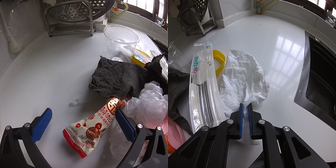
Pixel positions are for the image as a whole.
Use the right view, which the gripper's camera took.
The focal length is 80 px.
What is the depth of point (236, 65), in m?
0.136
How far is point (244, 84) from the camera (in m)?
0.132
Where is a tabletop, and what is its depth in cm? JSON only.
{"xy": [270, 32], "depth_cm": 22.6}
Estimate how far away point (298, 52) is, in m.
0.179
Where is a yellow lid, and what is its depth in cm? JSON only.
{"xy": [219, 60], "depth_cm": 16.1}
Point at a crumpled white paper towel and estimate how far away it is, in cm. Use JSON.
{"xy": [243, 80], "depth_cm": 13.3}
